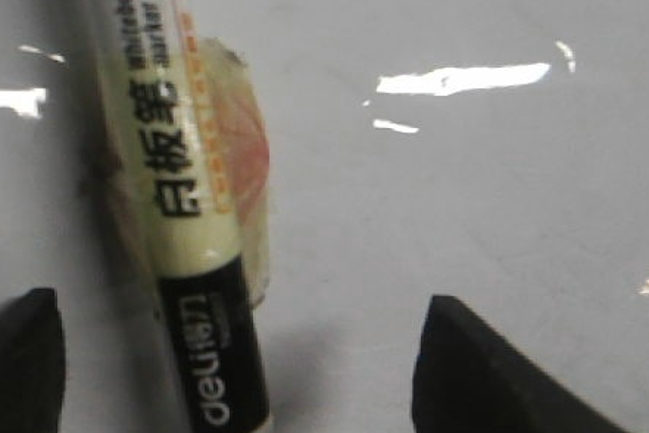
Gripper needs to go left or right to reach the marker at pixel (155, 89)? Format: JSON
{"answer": "left"}
